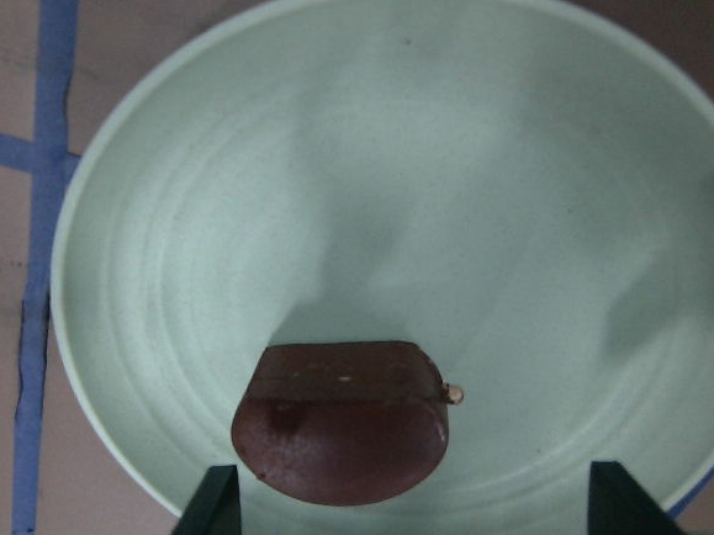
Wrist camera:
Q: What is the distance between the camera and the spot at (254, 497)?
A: roughly 20.9 cm
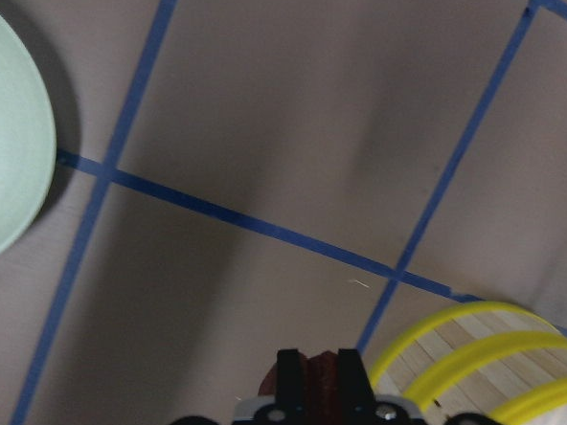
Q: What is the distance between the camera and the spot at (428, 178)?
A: roughly 35.5 cm
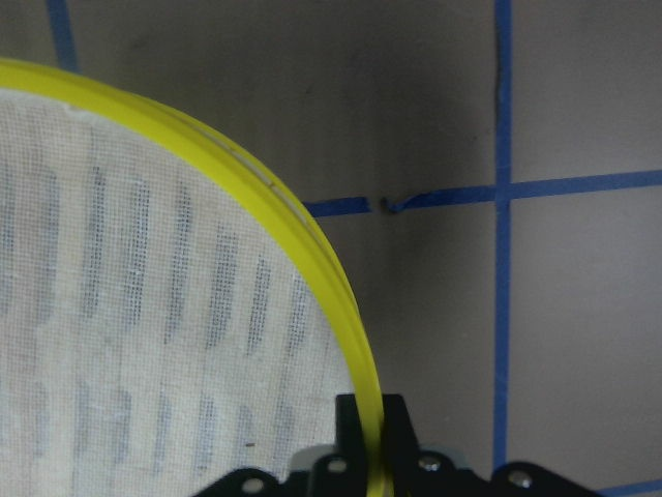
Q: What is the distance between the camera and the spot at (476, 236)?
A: roughly 30.0 cm
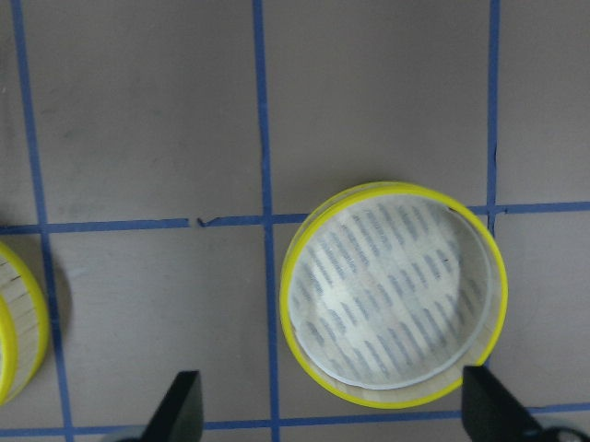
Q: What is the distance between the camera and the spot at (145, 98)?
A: roughly 43.3 cm
